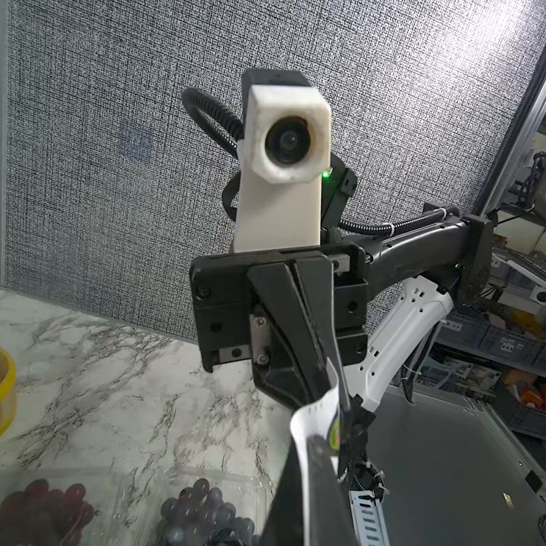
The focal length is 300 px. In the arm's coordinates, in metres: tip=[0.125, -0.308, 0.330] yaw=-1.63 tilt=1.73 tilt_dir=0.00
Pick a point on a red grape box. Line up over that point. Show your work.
Red grape box: pixel (13, 507)
Going straight down, the gripper lands: below the picture
Gap right in the picture: about -0.191 m
Gap up in the picture: about 0.125 m
Picture right, in the arm's axes = (cos(yaw), sin(yaw)) = (cos(-1.63), sin(-1.63)) = (-0.059, -0.998)
Picture up, in the arm's axes = (-sin(yaw), cos(yaw)) = (0.998, -0.059)
Move = gap right * picture right + gap up * picture up = -0.191 * (-0.059, -0.998) + 0.125 * (0.998, -0.059) = (0.136, 0.183) m
Goal = tip + move = (0.125, -0.308) + (0.136, 0.183) = (0.261, -0.125) m
Distance to move = sqrt(0.136^2 + 0.183^2) = 0.228 m
Lined up already (within 0.02 m)? 0.228 >= 0.02, so no
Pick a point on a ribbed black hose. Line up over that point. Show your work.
Ribbed black hose: pixel (438, 214)
Going straight down, the gripper lands: below the picture
Gap right in the picture: about 0.150 m
Gap up in the picture: about 0.308 m
Picture right, in the arm's axes = (cos(yaw), sin(yaw)) = (cos(-1.63), sin(-1.63)) = (-0.059, -0.998)
Picture up, in the arm's axes = (-sin(yaw), cos(yaw)) = (0.998, -0.059)
Move = gap right * picture right + gap up * picture up = 0.150 * (-0.059, -0.998) + 0.308 * (0.998, -0.059) = (0.299, -0.168) m
Goal = tip + move = (0.125, -0.308) + (0.299, -0.168) = (0.424, -0.476) m
Distance to move = sqrt(0.299^2 + (-0.168)^2) = 0.343 m
Lined up already (within 0.02 m)? 0.343 >= 0.02, so no
